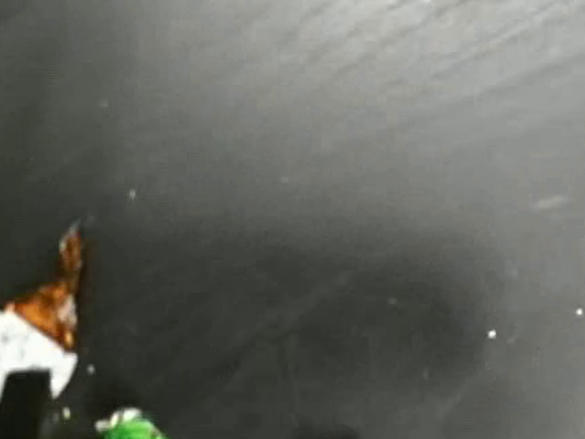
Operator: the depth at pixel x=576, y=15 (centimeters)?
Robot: 19.6 centimeters
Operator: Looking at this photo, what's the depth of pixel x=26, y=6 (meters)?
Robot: 0.186 meters
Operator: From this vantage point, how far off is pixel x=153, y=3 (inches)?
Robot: 7.4 inches
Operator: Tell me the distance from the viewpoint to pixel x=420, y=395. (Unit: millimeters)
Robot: 196 millimeters
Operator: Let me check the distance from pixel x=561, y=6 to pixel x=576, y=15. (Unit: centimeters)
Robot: 0.3 centimeters
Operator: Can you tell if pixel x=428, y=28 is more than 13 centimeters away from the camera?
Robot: Yes
